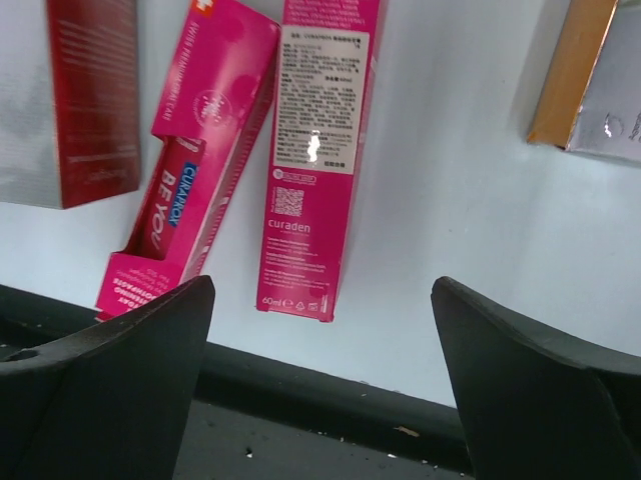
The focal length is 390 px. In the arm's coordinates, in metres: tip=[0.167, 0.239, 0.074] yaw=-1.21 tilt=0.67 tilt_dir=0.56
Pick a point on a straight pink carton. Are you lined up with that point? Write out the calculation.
Straight pink carton: pixel (318, 150)
Going straight down, the gripper lands at: (331, 265)
Offset right in the picture ≈ -0.005 m
Offset up in the picture ≈ 0.051 m
Picture right, in the arm's axes = (cos(yaw), sin(yaw)) = (cos(-1.21), sin(-1.21)) = (0.353, -0.936)
Picture up, in the arm's axes = (-sin(yaw), cos(yaw)) = (0.936, 0.353)
Move = offset right × picture right + offset up × picture up = -0.005 × (0.353, -0.936) + 0.051 × (0.936, 0.353) = (0.046, 0.023) m
New position = tip + move = (0.167, 0.239) + (0.046, 0.023) = (0.213, 0.262) m
Length of the move = √(0.046² + 0.023²) = 0.051 m
Lined up (within 0.02 m)? 0.051 ≥ 0.02, so no
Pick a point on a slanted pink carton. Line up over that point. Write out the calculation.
Slanted pink carton: pixel (191, 170)
Going straight down, the gripper lands at: (331, 265)
Offset right in the picture ≈ -0.064 m
Offset up in the picture ≈ 0.042 m
Picture right, in the arm's axes = (cos(yaw), sin(yaw)) = (cos(-1.21), sin(-1.21)) = (0.353, -0.936)
Picture up, in the arm's axes = (-sin(yaw), cos(yaw)) = (0.936, 0.353)
Move = offset right × picture right + offset up × picture up = -0.064 × (0.353, -0.936) + 0.042 × (0.936, 0.353) = (0.017, 0.075) m
New position = tip + move = (0.167, 0.239) + (0.017, 0.075) = (0.184, 0.314) m
Length of the move = √(0.017² + 0.075²) = 0.077 m
Lined up before the move (within 0.02 m)? 0.077 ≥ 0.02, so no
